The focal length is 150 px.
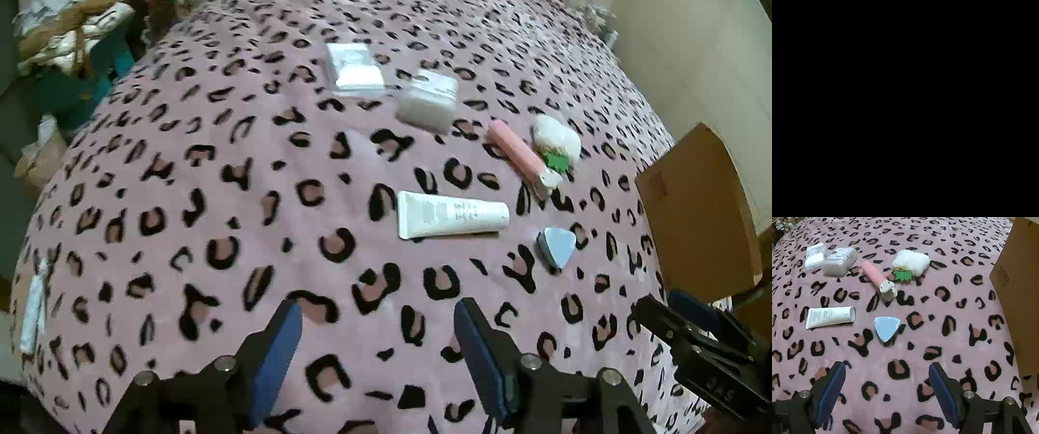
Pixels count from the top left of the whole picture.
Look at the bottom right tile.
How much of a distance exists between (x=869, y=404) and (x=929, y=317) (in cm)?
17.1

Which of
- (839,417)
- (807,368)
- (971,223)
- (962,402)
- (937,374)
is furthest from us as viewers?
(971,223)

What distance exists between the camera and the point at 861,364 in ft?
0.747

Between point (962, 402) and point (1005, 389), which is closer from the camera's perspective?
point (962, 402)

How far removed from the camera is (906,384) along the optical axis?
0.214 metres

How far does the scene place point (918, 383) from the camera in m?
0.215

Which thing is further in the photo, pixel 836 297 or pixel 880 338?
pixel 836 297

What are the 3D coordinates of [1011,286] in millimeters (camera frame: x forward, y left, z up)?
(222, -199, 69)

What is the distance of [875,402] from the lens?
20.0 centimetres

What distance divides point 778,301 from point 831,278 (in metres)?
0.166

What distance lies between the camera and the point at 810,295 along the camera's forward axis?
0.956 feet

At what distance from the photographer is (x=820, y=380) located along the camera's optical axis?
0.082 m

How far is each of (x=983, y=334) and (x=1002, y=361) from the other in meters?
0.061

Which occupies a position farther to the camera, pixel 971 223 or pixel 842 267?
pixel 971 223

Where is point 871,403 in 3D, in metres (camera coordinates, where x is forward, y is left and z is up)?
(0.200, 0.048, -0.116)

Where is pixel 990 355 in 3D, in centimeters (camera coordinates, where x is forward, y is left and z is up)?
(22.6, -14.5, -5.1)

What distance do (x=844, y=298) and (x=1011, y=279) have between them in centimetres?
32.8

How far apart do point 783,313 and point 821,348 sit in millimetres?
157

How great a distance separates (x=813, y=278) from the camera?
31.6cm

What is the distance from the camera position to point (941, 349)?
23.4 cm

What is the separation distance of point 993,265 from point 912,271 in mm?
220

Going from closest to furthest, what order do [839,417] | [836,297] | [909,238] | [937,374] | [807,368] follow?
[937,374]
[839,417]
[807,368]
[836,297]
[909,238]

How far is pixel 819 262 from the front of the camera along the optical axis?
1.084 feet
